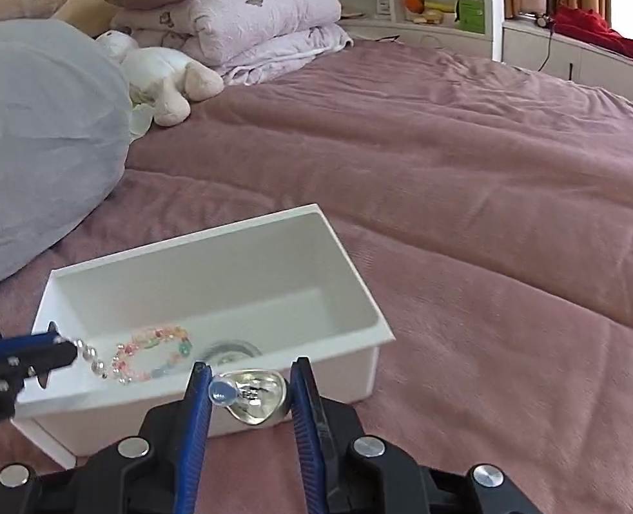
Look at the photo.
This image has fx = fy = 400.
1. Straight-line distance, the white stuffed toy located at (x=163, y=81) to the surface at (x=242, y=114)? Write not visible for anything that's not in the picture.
~9.5 inches.
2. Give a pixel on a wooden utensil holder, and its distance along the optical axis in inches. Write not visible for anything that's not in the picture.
not visible
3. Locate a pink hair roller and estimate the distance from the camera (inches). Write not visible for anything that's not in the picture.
not visible
